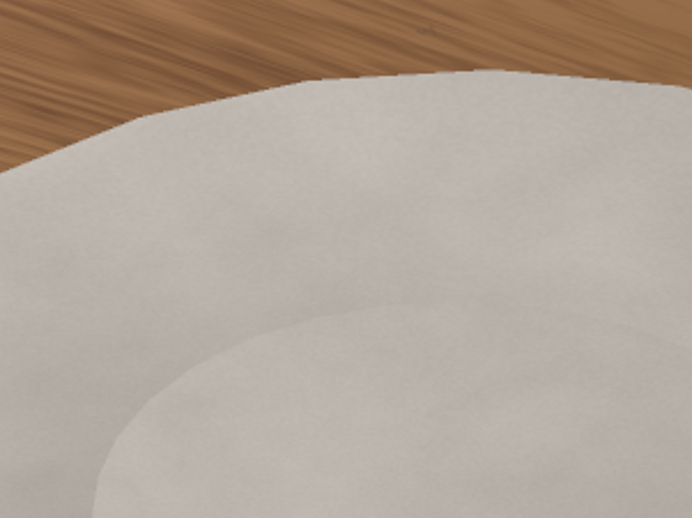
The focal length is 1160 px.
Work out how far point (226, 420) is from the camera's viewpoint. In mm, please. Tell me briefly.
The scene depth at point (226, 420) is 209 millimeters.

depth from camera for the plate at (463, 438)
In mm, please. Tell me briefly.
The scene depth at the plate at (463, 438) is 208 millimeters.

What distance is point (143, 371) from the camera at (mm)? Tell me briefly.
In camera coordinates, point (143, 371) has a depth of 199 millimeters.

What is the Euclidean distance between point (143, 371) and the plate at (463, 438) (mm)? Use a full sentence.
The Euclidean distance from point (143, 371) to the plate at (463, 438) measures 58 millimeters.

